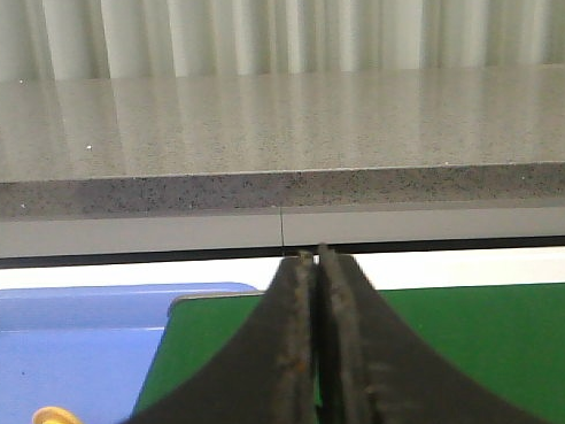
what depth is the blue tray seen at (51, 339) at
Use centimetres. Roughly is fine. Format: JSON
Answer: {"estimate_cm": 49}
what depth is the point at (160, 167) at
Use centimetres. Roughly is fine. Format: JSON
Answer: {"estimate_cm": 60}
what depth is the point at (232, 190) at
Use centimetres. Roughly is fine. Format: JSON
Answer: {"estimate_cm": 58}
what depth is the point at (310, 308) at
Use centimetres. Roughly is fine. Format: JSON
Answer: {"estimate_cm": 10}
what depth is the point at (454, 15) at
Use centimetres. Roughly is fine. Format: JSON
Answer: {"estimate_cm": 102}
